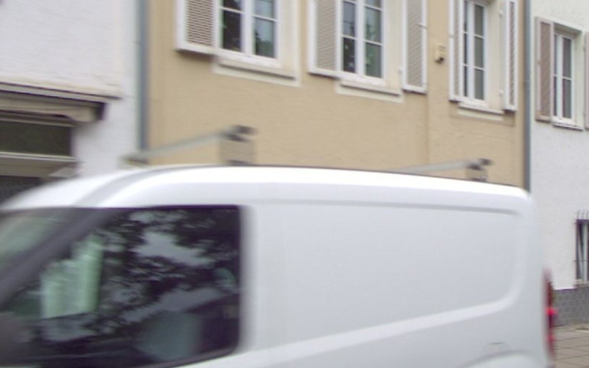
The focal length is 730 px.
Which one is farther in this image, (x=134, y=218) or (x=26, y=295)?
(x=134, y=218)

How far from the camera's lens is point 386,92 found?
32.6 ft

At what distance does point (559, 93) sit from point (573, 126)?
23.9 inches

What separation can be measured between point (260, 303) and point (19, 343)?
5.33 ft

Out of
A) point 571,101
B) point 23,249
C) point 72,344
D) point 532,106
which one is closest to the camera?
point 23,249

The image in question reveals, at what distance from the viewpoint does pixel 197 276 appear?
2.56m

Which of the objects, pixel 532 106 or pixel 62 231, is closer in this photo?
pixel 62 231

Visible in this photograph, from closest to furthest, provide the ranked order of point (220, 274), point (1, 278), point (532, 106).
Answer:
1. point (1, 278)
2. point (220, 274)
3. point (532, 106)

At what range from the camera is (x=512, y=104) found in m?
11.2

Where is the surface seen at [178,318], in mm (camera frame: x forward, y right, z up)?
(2755, -430, -489)

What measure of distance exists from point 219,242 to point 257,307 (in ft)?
1.19

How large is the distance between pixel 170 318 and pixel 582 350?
25.4 ft

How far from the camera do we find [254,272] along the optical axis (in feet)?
8.97

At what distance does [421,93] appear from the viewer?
10293 mm

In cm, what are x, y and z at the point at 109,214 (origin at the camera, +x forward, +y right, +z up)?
(252, -62, -10)

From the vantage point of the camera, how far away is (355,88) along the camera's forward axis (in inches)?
379

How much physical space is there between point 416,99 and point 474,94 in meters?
1.43

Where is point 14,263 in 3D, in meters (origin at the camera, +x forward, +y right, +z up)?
(2.32, -0.85, -0.24)

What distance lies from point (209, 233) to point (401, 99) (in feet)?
25.6

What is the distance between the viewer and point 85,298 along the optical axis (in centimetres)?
249

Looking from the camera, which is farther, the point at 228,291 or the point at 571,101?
the point at 571,101

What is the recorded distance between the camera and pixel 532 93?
11701mm

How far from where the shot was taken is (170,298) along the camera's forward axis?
2465 millimetres
